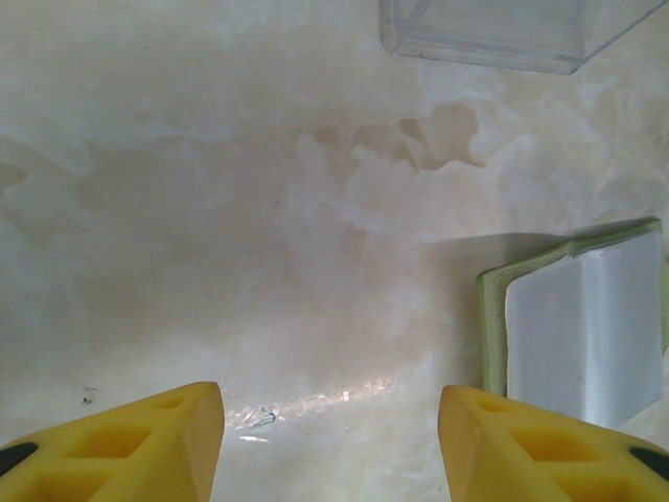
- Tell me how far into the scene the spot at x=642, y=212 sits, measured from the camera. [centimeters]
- Approx. 22.9 centimeters.
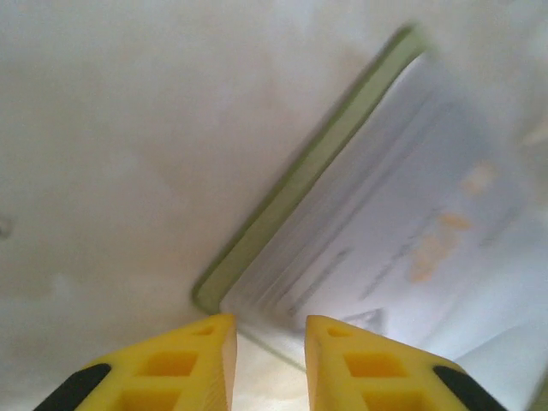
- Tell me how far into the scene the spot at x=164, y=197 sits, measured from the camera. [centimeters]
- Approx. 8.8 centimeters.
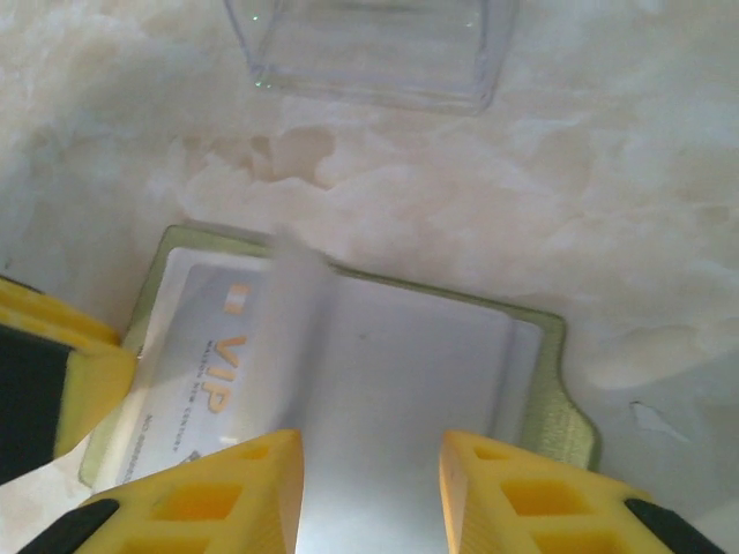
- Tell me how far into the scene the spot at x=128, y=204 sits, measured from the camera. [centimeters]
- Approx. 20.9 centimeters.
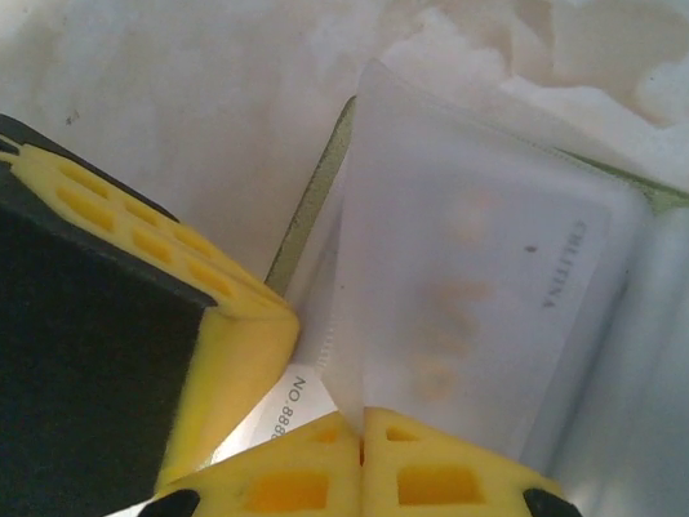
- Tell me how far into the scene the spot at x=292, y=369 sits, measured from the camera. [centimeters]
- Approx. 12.6 centimeters.
